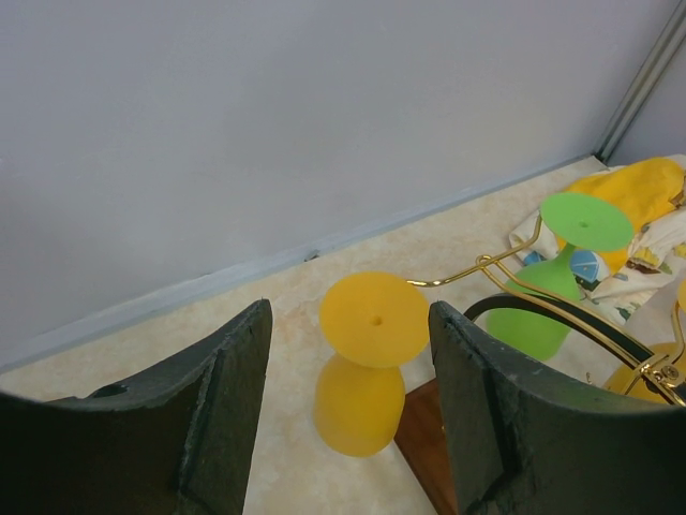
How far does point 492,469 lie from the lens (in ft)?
0.271

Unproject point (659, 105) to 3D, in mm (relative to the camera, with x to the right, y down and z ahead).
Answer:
(555, -272, 739)

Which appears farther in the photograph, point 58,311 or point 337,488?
point 58,311

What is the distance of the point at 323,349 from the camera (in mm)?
546

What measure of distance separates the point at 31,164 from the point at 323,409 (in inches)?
14.01

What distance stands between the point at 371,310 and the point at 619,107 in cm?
77.8

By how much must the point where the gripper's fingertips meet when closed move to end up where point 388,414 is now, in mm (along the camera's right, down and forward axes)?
(32, 108, 189)

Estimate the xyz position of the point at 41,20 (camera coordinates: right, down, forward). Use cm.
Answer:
(-23.7, -18.3, 32.0)

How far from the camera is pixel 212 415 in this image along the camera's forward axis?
8.8cm

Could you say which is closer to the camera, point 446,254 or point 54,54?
point 54,54

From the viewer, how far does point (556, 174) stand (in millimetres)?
785

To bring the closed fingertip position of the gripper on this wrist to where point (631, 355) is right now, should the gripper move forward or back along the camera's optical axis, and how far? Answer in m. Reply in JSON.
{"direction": "forward", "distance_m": 0.086}

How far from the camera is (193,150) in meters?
0.461

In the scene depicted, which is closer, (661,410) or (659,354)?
(661,410)

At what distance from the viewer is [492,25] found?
0.521 m

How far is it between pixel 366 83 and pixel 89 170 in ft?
1.045

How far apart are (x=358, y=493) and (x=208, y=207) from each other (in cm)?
37.4

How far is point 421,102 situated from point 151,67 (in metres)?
0.334

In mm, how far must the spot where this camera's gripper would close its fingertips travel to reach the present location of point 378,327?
129

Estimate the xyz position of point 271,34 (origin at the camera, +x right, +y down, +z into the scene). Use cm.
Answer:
(-7.5, -21.9, 40.8)

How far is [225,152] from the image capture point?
18.98 inches

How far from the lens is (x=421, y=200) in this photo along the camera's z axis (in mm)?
713

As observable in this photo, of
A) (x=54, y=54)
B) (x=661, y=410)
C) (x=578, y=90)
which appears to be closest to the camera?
(x=661, y=410)

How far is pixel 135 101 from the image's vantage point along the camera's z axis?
0.395 metres

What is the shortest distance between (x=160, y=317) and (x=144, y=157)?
0.757 feet

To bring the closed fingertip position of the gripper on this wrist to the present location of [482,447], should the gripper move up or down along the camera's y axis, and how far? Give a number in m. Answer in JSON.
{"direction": "down", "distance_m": 0.021}

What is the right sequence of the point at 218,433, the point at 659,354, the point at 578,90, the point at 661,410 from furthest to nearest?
the point at 578,90, the point at 659,354, the point at 218,433, the point at 661,410
